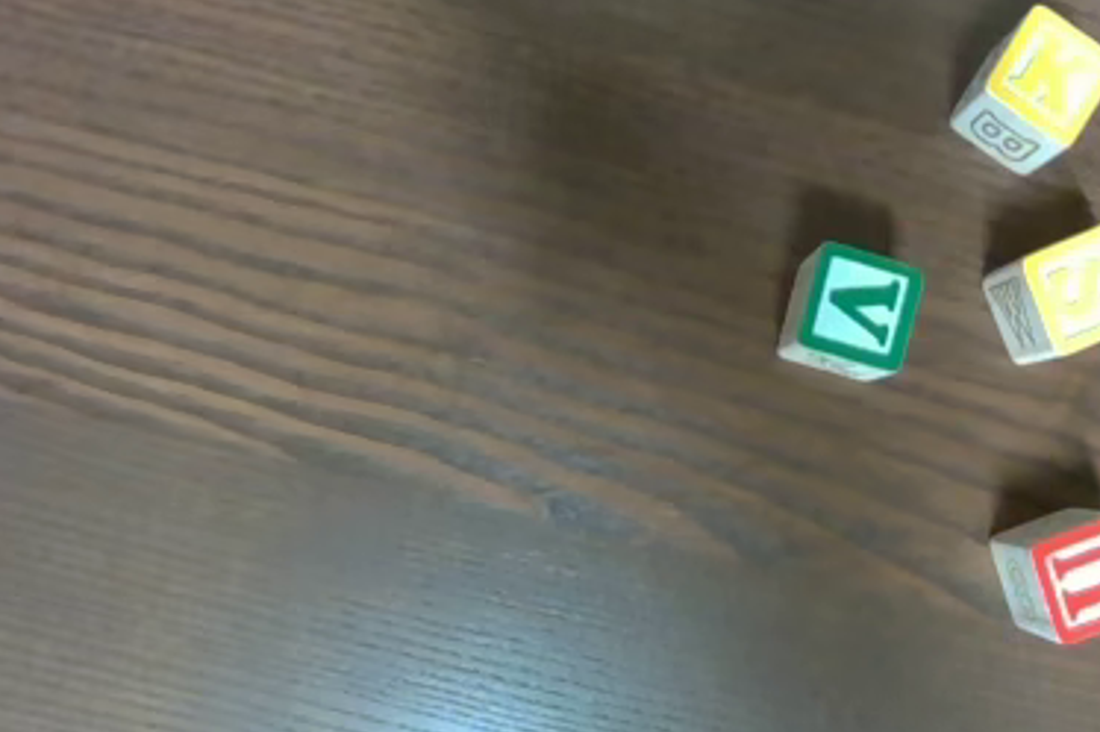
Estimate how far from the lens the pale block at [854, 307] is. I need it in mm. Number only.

263

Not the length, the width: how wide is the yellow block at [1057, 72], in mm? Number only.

30

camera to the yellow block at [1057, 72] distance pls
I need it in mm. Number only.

266

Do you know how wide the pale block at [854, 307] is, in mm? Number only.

34

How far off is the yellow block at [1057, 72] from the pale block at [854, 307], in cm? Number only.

8.9

